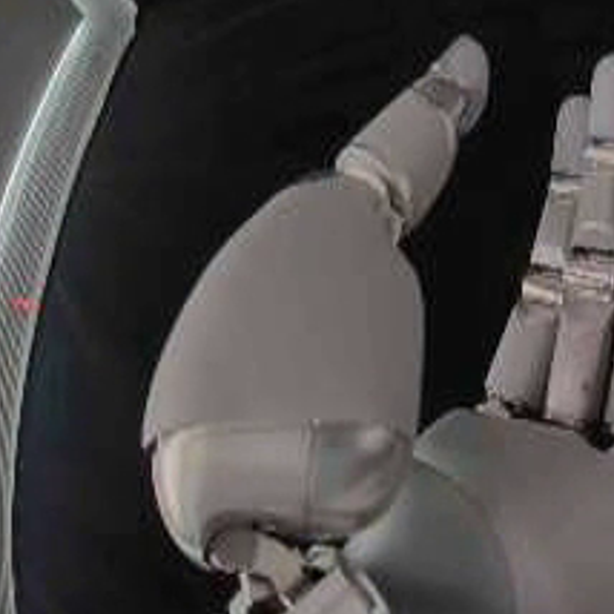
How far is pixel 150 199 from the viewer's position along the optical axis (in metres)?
1.196

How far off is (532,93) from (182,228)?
0.932 metres

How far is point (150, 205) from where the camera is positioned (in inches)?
46.85

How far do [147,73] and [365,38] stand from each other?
96.6 centimetres

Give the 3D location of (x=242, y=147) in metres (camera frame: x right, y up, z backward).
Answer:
(-0.184, 0.324, -1.027)

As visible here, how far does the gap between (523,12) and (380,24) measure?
377 millimetres

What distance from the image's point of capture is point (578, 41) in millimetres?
624

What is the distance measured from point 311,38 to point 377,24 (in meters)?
0.200

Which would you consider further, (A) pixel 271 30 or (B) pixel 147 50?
(B) pixel 147 50

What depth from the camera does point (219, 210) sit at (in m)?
1.020

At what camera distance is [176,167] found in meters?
1.159

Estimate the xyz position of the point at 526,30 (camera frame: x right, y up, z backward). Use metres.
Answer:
(0.477, 0.508, -0.692)

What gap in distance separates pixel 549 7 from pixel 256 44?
85.8 cm

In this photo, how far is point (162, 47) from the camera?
56.27 inches

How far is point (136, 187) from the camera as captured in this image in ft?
4.125

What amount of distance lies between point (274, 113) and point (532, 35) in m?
0.676

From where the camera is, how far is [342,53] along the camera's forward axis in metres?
0.932

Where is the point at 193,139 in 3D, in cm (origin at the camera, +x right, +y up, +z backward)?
(-35.8, 37.5, -114.9)

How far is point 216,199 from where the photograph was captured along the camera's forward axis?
1037 mm
